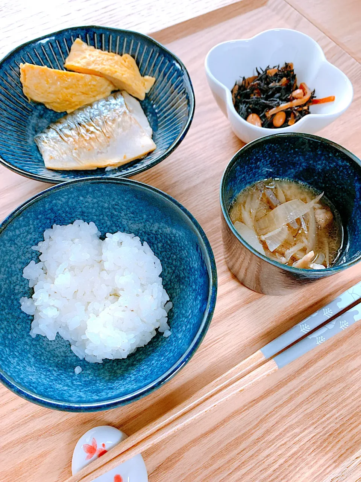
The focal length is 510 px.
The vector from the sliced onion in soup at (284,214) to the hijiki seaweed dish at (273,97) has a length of 4.0in.
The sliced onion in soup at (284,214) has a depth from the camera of 12.2in.
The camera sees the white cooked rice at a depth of 12.1in.
